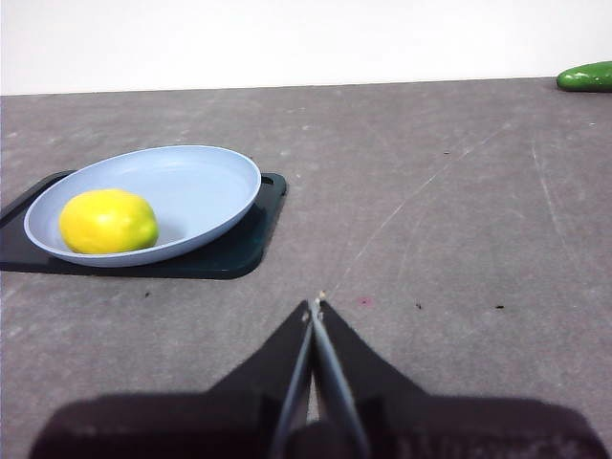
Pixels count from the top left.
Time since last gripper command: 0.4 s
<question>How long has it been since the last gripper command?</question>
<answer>It has been 0.4 s since the last gripper command.</answer>
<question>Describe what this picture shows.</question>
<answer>A gripper points toward a tabletop that holds a yellow object in a pale blue dish on a black tray, with a green object at the far right edge.</answer>
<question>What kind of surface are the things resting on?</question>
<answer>A grayish-brown, marked tabletop</answer>
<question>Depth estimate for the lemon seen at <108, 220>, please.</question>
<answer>around 30.9 cm</answer>
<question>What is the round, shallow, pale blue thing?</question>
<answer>It is a plate or shallow bowl.</answer>
